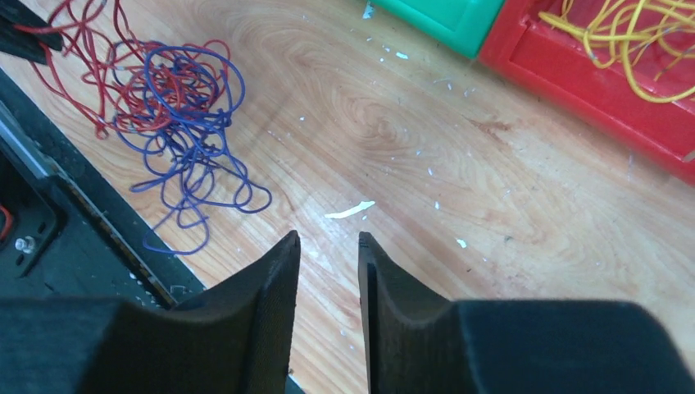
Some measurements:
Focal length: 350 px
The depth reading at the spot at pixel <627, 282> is 7.2 inches.
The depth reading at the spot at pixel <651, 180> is 7.2 inches.
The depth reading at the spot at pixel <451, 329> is 1.3 inches.
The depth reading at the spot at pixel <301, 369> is 9.0 inches.
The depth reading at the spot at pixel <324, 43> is 9.8 inches.
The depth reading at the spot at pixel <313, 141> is 9.6 inches.
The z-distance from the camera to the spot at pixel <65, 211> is 12.0 inches.
